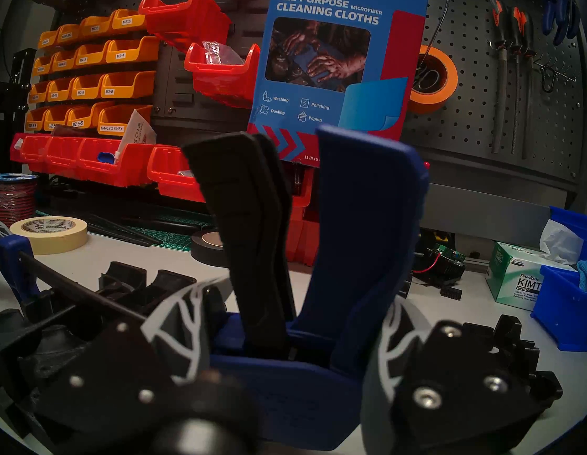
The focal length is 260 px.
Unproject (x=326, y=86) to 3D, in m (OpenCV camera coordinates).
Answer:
(0.038, -0.158, 0.273)

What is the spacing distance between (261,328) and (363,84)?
275 mm

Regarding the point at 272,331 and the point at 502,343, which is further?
the point at 502,343

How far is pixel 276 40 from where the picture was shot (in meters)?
0.266

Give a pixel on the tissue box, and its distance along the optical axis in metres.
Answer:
(521, 281), 0.338 metres

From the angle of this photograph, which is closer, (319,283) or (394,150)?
(394,150)

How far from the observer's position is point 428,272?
1.311 ft

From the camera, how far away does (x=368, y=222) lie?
72mm

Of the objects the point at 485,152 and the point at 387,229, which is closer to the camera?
the point at 387,229

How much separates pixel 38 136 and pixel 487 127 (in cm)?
89.4

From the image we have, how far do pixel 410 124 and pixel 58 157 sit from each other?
0.670 m

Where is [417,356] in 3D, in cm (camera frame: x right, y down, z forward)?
(3.7, 3.8, 7.3)

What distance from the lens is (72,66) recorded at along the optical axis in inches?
17.80

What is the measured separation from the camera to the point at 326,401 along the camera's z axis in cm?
10.0

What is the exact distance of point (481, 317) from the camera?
1.018ft

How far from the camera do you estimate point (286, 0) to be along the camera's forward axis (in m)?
0.250

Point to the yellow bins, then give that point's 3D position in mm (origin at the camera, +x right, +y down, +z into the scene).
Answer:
[95, 79], at (-453, -336, 483)

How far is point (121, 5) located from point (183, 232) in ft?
2.000

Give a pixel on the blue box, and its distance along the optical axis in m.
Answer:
(335, 52), 0.261 m

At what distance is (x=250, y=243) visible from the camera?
8.9 centimetres
